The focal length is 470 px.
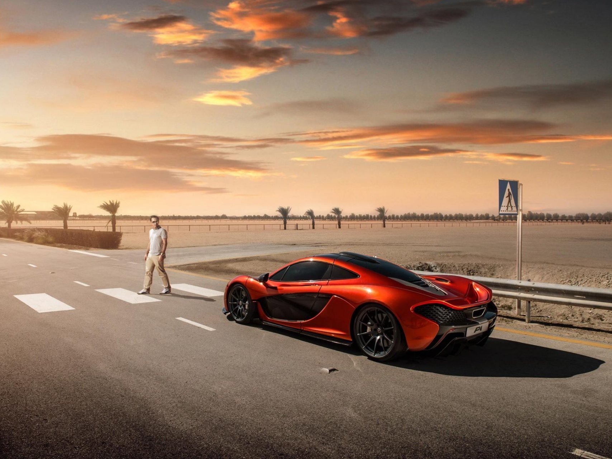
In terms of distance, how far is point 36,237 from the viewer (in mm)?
40842

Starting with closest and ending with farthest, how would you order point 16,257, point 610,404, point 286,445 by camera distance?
point 286,445, point 610,404, point 16,257

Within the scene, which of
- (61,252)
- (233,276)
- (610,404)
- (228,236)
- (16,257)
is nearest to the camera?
(610,404)

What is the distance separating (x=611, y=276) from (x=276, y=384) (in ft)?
44.0

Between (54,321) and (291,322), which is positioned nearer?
(291,322)

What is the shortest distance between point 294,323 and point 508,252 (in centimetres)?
2248

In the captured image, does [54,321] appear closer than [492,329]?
No

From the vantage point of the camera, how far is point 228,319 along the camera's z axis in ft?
28.6

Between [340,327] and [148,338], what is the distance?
3145 millimetres

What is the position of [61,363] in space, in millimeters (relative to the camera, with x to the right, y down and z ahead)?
(-3158, 1732, 6178)

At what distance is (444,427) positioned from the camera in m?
4.08

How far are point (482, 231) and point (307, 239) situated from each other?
34561 mm

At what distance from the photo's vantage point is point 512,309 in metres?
10.7

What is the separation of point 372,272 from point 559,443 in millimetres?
3016

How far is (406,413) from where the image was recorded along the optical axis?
439 centimetres

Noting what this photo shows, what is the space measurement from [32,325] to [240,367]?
474 cm

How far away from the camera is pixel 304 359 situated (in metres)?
6.22

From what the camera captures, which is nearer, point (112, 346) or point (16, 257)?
point (112, 346)

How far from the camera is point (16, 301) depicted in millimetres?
10927

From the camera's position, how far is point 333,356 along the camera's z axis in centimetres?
638

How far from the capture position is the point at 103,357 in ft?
21.0

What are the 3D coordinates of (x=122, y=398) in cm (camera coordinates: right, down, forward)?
(-189, 174, 489)

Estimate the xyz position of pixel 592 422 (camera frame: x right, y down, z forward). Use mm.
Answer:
(2585, 1738, 4140)
